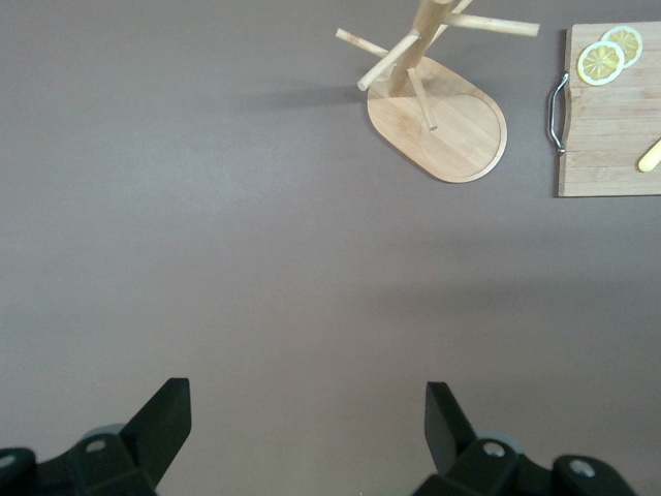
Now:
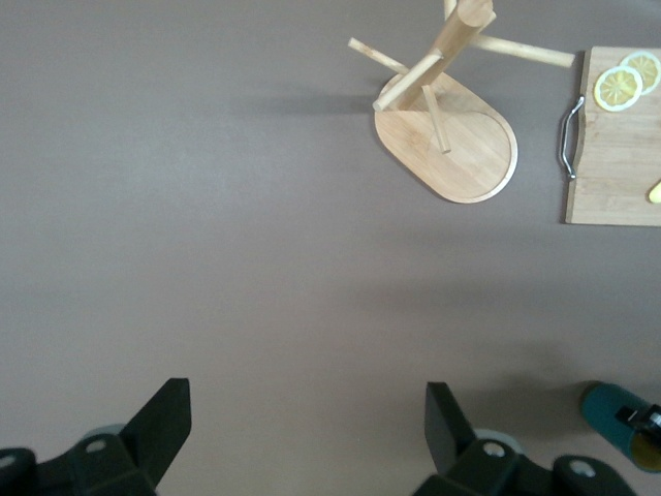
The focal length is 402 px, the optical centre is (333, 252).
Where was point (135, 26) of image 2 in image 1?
[139, 34]
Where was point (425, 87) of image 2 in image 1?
[410, 70]
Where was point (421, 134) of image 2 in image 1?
[413, 119]
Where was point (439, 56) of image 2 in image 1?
[417, 36]
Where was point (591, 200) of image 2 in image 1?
[582, 173]
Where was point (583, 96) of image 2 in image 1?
[567, 73]
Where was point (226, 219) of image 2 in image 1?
[232, 211]
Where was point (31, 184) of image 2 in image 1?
[49, 188]
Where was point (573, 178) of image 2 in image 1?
[563, 152]
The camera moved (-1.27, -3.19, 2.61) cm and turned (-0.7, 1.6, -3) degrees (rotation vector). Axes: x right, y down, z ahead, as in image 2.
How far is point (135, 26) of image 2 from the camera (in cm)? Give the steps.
Match in image 1: (139, 34)
Lens distortion: small
With the camera's turn undone = (139, 34) rotated by (0.7, -1.6, 3) degrees = (136, 14)
Parallax in y = 14 - 26 = -12 px
Pixels from centre = 14 - 252 = -238 px
Depth = (focal length · move down - pixels from centre · move ahead) / parallax = (402 · (-3.19) - (-238) · 2.61) / (-12) = (-1282.38 - (-621.18)) / (-12) = -661.2 / (-12) = 55.1 cm
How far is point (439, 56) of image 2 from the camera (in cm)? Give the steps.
Match in image 1: (417, 36)
Lens distortion: small
With the camera's turn undone = (417, 36) rotated by (0.7, -1.6, 3) degrees = (417, 35)
Parallax in x = 417 - 439 = -22 px
Pixels from centre = 417 - 333 = 84 px
Depth = (focal length · move right - pixels from centre · move ahead) / parallax = (402 · (-1.27) - 84 · 2.61) / (-22) = (-510.54 - 219.24) / (-22) = -729.78 / (-22) = 33.2 cm
